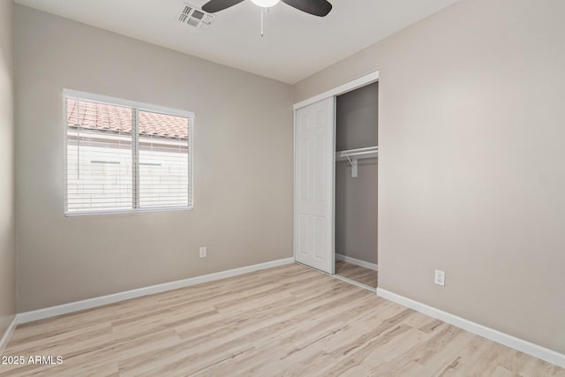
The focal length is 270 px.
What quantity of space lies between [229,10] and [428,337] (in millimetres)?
3237

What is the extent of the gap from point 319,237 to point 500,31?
9.23ft

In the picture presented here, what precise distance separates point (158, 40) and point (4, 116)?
158 cm

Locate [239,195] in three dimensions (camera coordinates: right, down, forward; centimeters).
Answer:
(-58, 10, 369)

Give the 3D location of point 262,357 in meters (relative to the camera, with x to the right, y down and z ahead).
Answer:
(-0.14, 1.19, 1.92)

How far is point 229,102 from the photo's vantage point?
3.58 m

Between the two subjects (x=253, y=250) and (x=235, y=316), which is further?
(x=253, y=250)

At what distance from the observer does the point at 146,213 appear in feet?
9.82

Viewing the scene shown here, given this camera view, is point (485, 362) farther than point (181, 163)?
No

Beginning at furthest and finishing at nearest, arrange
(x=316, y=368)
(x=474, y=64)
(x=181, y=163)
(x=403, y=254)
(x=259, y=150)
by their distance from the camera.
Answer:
(x=259, y=150)
(x=181, y=163)
(x=403, y=254)
(x=474, y=64)
(x=316, y=368)

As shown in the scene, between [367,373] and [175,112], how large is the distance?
3.09 metres

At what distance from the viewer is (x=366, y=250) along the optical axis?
4043 mm

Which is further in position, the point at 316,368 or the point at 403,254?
the point at 403,254

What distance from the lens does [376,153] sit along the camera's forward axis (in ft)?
12.1

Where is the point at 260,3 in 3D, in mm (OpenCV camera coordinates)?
(-150, -1289, 1887)

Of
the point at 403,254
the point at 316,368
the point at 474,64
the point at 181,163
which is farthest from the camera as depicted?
the point at 181,163

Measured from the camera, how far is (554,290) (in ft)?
6.06

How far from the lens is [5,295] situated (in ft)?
6.75

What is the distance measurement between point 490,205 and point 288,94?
3024 millimetres

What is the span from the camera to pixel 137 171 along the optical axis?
2.96 m

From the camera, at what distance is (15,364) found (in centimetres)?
182

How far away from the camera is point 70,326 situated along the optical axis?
91.4 inches

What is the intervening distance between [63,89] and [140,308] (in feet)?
7.25
